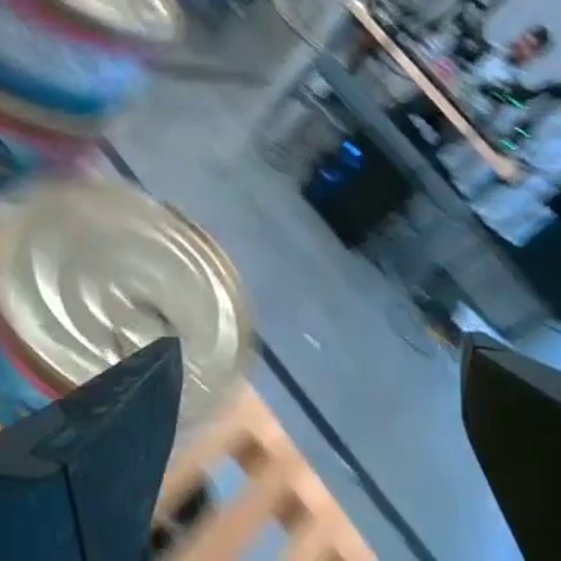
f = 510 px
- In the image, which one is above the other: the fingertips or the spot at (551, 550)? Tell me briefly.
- In the image, the fingertips are above the spot at (551, 550).
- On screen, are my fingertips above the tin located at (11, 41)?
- No.
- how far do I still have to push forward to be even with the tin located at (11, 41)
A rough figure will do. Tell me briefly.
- It's 7 centimeters.
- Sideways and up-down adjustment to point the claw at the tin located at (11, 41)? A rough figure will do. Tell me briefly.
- Roughly 8 centimeters left and 7 centimeters up.
